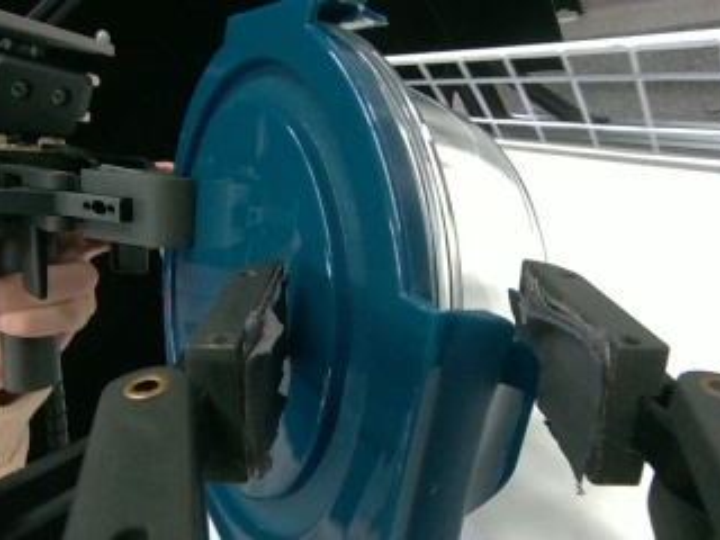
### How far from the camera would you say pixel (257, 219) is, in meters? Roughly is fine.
Approx. 0.13 meters

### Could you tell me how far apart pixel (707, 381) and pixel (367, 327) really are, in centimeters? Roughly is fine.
Approx. 5 centimeters

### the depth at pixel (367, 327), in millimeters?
Approx. 81 millimeters

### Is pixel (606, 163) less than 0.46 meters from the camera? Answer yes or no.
Yes

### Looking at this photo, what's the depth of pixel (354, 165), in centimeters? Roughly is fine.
Approx. 8 centimeters

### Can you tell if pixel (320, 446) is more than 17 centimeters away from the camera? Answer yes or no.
No

